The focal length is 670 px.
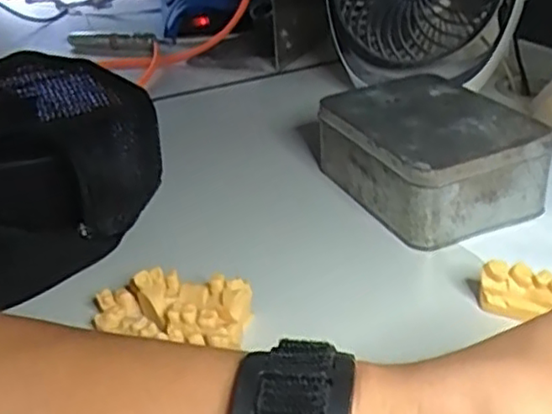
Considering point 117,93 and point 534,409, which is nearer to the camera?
point 534,409

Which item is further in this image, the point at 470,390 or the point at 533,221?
the point at 533,221

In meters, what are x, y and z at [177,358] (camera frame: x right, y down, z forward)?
(-0.033, 0.051, 0.225)

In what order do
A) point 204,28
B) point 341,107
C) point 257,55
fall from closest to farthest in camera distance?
point 341,107 → point 257,55 → point 204,28

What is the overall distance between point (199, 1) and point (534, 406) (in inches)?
25.20

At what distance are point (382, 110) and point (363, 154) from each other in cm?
4.2

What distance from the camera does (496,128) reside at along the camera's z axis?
15.32 inches

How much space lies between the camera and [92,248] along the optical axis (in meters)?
0.378

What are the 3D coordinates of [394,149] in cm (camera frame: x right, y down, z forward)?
(6.5, -3.2, 37.4)

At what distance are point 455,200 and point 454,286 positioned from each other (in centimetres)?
4.7

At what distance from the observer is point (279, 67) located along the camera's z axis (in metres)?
0.644

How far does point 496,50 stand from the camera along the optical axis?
51.3cm

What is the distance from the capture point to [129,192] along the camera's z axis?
0.386 meters

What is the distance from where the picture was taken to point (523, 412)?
185 mm

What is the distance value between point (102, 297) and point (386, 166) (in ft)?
0.560

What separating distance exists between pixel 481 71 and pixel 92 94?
29.3cm

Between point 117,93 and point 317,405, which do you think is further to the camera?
point 117,93

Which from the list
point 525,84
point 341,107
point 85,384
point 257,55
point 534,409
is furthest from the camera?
point 257,55

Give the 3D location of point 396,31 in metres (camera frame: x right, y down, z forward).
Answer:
(0.095, -0.139, 0.534)

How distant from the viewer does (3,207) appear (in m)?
0.379

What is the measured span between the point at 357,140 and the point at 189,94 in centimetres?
25.9

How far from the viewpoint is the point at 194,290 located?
33.3 cm

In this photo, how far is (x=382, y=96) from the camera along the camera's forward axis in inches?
17.37
